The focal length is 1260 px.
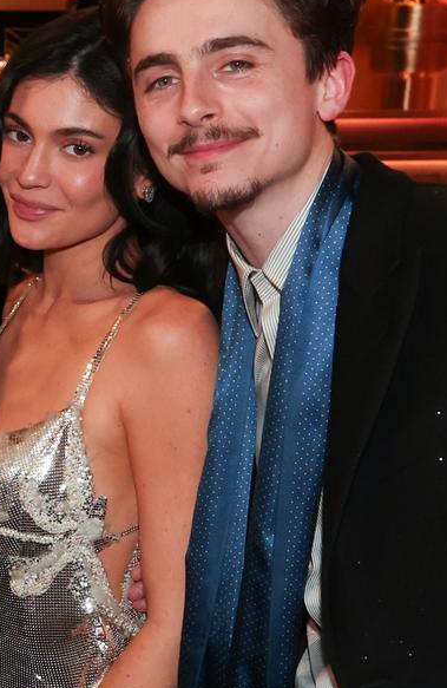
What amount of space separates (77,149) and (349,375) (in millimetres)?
583

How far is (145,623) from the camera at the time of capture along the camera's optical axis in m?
1.65

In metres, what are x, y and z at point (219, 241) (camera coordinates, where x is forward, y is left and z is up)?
(1.85, 0.01, 0.15)

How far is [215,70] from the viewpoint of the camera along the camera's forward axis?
1.50 metres

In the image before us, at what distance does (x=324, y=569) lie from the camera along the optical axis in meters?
1.35

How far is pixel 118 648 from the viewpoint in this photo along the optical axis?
1700 mm

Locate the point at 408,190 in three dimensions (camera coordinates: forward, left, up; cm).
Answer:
(150, -22, 18)

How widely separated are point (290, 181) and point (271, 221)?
54mm

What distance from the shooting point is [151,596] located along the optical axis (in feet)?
5.31

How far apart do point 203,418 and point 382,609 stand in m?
0.40

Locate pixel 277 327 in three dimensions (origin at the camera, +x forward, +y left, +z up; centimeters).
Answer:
(157, -7, 2)

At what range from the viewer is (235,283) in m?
1.66

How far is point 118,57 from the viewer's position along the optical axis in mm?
1689

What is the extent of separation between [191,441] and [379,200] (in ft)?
1.29

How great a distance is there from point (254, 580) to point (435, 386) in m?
0.37

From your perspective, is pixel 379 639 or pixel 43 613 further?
pixel 43 613

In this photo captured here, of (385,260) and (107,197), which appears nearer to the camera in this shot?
(385,260)

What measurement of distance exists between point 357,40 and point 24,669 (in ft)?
42.5

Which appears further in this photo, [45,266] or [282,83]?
[45,266]

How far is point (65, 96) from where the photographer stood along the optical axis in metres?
1.74

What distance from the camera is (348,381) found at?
4.57 ft
